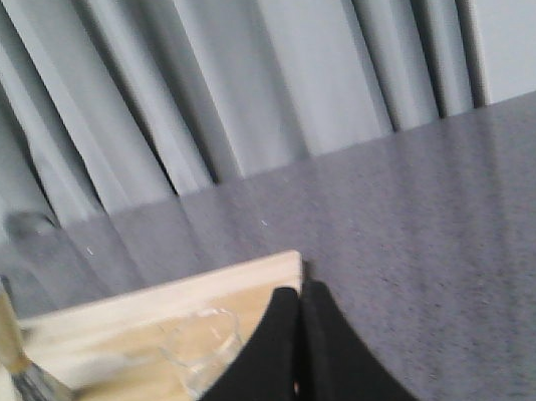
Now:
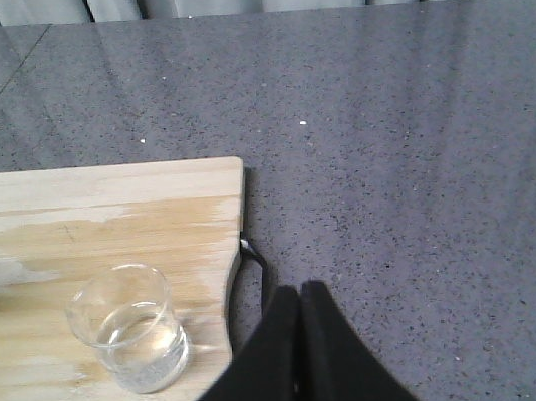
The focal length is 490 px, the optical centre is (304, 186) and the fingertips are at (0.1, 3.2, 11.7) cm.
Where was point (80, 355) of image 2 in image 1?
out of view
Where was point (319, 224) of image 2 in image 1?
[372, 287]
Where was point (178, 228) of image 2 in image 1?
[249, 307]
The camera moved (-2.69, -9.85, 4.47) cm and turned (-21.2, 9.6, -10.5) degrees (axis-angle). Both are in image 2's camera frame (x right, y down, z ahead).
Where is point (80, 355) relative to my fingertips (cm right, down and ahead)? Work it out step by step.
Same point in image 1: out of view, so can't triangulate
Depth by eye ≈ 29.4 cm
Right of the camera ≈ -13.2 cm
Down from the camera ≈ 10.1 cm
Offset = (right, down, depth) - fingertips = (-13.2, 10.1, 29.4) - (0.1, 3.2, 11.7) = (-13.3, 6.9, 17.7) cm
If I closed now, would that point be between the fingertips? no
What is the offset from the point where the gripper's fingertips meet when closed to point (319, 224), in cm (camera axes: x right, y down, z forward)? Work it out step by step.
Same point in image 1: (372, 287)
Lens distortion: small
With the camera's turn undone = (372, 287) rotated by (21.2, -9.6, 10.5) degrees = (286, 107)
Parallax in y = 107 - 224 = -117 px
Pixels from centre = 107 - 186 = -79 px
Depth = (focal length · move down - pixels from centre · move ahead) / parallax = (490 · (-9.85) - (-79) · 4.47) / (-117) = (-4826.5 - (-353.13)) / (-117) = -4473.37 / (-117) = 38.2 cm
Right of the camera = (x - centre x) · depth / focal length = (319 - 304) · 38.2 / 490 = 1.2 cm
Down from the camera = (y - centre y) · depth / focal length = (224 - 186) · 38.2 / 490 = 3.0 cm
Offset = (right, down, depth) - fingertips = (1.2, 3.0, 38.2) - (0.1, 3.2, 11.7) = (1.1, -0.2, 26.5) cm
If I closed now, would that point be between the fingertips? no
